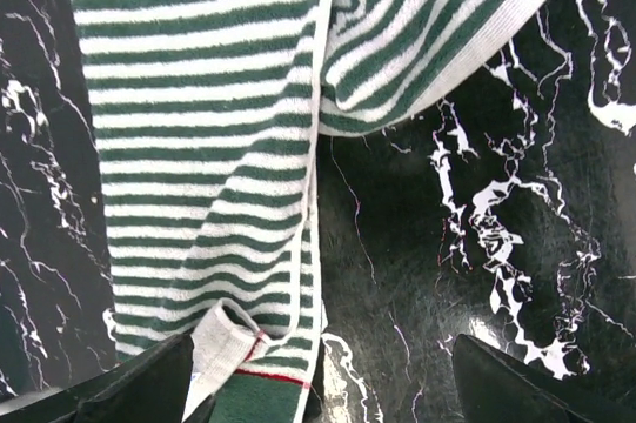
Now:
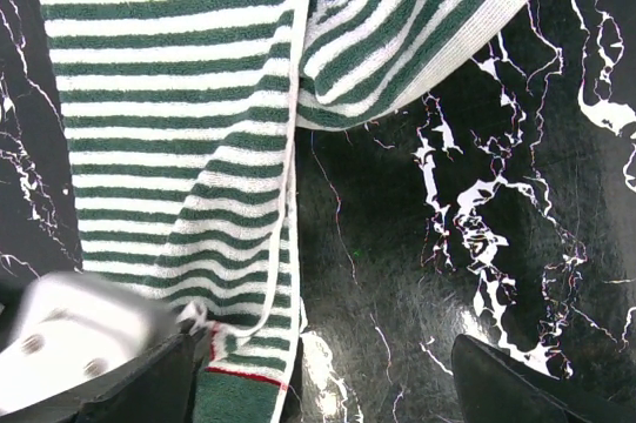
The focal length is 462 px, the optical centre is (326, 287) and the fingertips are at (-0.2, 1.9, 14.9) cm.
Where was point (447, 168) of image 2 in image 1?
[462, 170]
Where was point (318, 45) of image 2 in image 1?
[339, 54]
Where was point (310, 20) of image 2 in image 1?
[331, 31]
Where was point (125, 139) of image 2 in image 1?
[153, 148]
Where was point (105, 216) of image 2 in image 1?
[133, 223]
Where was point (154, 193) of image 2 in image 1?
[180, 199]
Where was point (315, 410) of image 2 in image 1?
[336, 409]
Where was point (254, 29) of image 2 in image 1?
[277, 41]
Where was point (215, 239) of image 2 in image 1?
[240, 243]
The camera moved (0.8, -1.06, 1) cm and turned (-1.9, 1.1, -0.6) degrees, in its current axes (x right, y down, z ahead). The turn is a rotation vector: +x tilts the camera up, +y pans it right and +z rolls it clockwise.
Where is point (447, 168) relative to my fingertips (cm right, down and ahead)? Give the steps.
Match in image 1: (462, 170)
Lens distortion: small, but there's too little parallax to triangulate reliably
Depth ~ 27.5 cm
Right of the camera = (x - centre x) * depth / focal length = (447 - 326) * 27.5 / 462 = 7.2 cm
Down from the camera = (y - centre y) * depth / focal length = (168 - 287) * 27.5 / 462 = -7.1 cm
Offset = (right, down, depth) - fingertips = (7.2, -7.1, 27.5) - (-0.2, 1.9, 14.9) = (7.4, -9.0, 12.6) cm
Between the fingers? no
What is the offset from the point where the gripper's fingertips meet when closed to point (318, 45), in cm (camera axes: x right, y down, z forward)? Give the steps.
Match in image 1: (339, 54)
Lens distortion: small
Corrected for the turn = (339, 54) rotated by (1.9, -1.1, 0.6) degrees = (333, 35)
Disparity in x = 333 - 318 = 15 px
Pixels from centre = 333 - 326 = 7 px
Depth = (focal length * move right - pixels from centre * move ahead) / disparity = (462 * 0.8 - 7 * 1) / 15 = (369.6 - 7) / 15 = 362.6 / 15 = 24.2 cm
Right of the camera = (x - centre x) * depth / focal length = (318 - 326) * 24.2 / 462 = -0.4 cm
Down from the camera = (y - centre y) * depth / focal length = (45 - 287) * 24.2 / 462 = -12.7 cm
Offset = (right, down, depth) - fingertips = (-0.4, -12.7, 24.2) - (-0.2, 1.9, 14.9) = (-0.2, -14.6, 9.3) cm
Between the fingers? no
